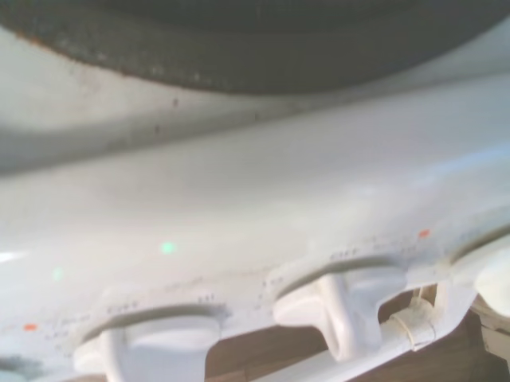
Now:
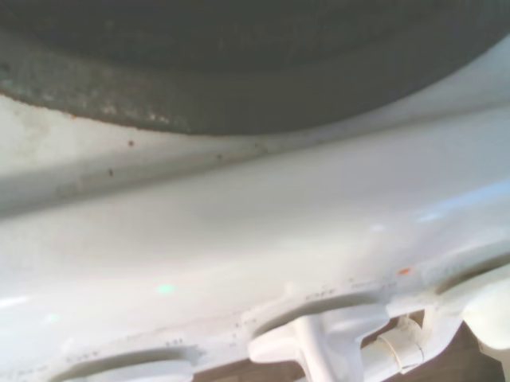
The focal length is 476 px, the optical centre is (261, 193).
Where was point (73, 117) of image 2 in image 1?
[124, 76]
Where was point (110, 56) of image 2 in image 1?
[159, 20]
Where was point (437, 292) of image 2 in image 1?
[451, 261]
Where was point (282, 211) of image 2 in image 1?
[316, 163]
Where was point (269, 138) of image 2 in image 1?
[303, 99]
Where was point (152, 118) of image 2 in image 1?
[195, 78]
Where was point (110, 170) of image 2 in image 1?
[156, 127]
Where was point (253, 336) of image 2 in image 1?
[278, 297]
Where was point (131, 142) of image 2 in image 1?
[175, 101]
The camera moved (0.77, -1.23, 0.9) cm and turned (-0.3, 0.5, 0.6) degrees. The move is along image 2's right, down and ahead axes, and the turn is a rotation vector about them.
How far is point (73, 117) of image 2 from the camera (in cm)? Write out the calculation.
Match in image 1: (124, 76)
Lens distortion: small
Without the rotation = (124, 76) rotated by (0.3, -0.5, -0.6) degrees = (118, 75)
Disparity in x = 118 − 73 = 45 px
Pixels from centre = 118 − 261 = -143 px
Depth = (focal length × move right − pixels from centre × move ahead) ÷ disparity = (476 × 0.77 − (-143) × 0.9) ÷ 45 = (366.52 − (-128.7)) ÷ 45 = 495.22 ÷ 45 = 11.0 cm
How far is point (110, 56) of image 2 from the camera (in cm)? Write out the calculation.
Match in image 1: (159, 20)
Lens distortion: small
Without the rotation = (159, 20) rotated by (0.3, -0.5, -0.6) degrees = (153, 18)
Disparity in x = 153 − 110 = 43 px
Pixels from centre = 153 − 261 = -108 px
Depth = (focal length × move right − pixels from centre × move ahead) ÷ disparity = (476 × 0.77 − (-108) × 0.9) ÷ 43 = (366.52 − (-97.2)) ÷ 43 = 463.72 ÷ 43 = 10.8 cm
